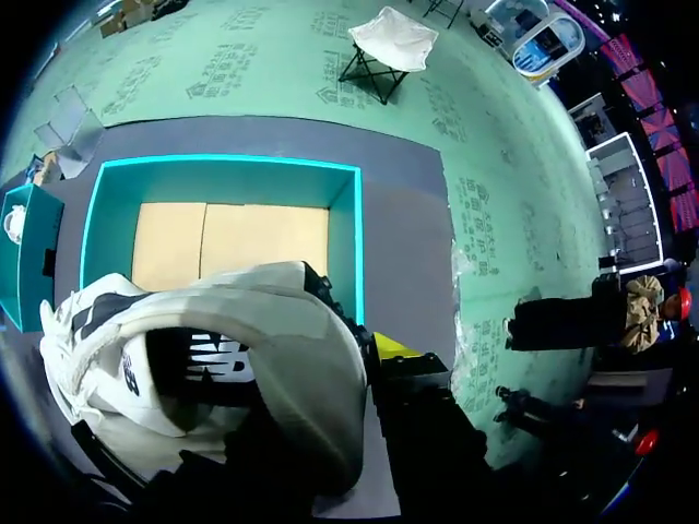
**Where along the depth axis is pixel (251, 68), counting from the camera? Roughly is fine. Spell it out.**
one hundred twenty-one centimetres

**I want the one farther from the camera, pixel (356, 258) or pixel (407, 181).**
pixel (407, 181)

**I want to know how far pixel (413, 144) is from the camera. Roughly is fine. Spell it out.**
one hundred forty-nine centimetres

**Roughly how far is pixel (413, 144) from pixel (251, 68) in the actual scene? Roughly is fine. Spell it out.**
one hundred thirty-eight centimetres

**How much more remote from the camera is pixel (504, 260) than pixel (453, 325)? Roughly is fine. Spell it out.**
one hundred nineteen centimetres

